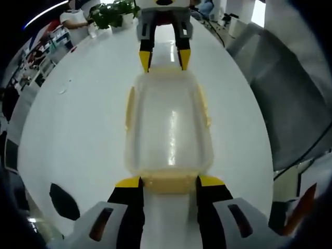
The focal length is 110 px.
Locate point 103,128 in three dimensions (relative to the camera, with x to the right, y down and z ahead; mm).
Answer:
(-119, 7, 186)

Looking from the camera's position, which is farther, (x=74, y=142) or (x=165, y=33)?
(x=165, y=33)

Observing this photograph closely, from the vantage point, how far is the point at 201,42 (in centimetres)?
32.4

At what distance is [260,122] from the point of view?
17.6 centimetres

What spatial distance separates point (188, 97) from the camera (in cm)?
18.6

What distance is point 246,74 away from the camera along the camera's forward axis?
10.35 inches

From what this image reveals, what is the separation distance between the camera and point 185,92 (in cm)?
19.2

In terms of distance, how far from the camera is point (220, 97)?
0.204 metres

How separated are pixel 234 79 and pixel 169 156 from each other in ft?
0.816

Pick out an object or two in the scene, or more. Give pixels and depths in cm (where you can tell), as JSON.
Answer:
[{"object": "white table", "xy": [77, 130], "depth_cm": 18.8}, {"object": "clear plastic container", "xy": [168, 124]}, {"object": "potted plant", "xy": [111, 15]}, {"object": "end latch", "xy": [168, 183], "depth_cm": 11.1}, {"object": "grey chair", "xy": [291, 93]}]

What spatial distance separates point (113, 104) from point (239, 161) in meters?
0.262

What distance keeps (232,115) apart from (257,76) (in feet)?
0.684

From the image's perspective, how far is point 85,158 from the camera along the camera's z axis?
0.161 metres

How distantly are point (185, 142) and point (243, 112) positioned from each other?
0.145 m

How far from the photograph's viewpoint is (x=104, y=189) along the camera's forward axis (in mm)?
139

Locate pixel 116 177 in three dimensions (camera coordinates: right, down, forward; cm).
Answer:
(-7.9, 8.4, 14.8)

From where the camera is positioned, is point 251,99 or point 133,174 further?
point 251,99

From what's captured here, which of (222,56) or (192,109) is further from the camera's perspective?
(222,56)
